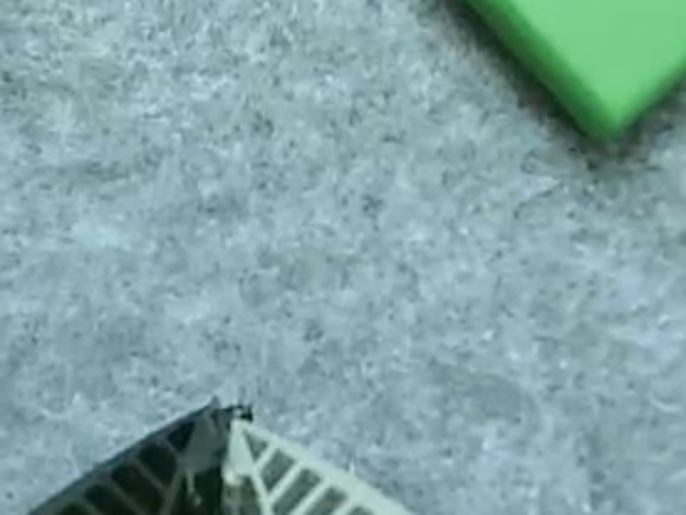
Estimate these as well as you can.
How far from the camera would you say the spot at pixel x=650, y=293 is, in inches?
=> 5.3
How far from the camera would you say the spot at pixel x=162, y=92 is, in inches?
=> 5.4
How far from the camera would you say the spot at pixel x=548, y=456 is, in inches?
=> 5.2
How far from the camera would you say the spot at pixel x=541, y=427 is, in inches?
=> 5.2
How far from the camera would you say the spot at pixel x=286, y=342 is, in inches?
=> 5.2
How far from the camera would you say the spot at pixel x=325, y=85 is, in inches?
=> 5.4
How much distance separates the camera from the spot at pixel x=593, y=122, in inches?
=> 5.1
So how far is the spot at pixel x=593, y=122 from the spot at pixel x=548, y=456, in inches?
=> 1.5
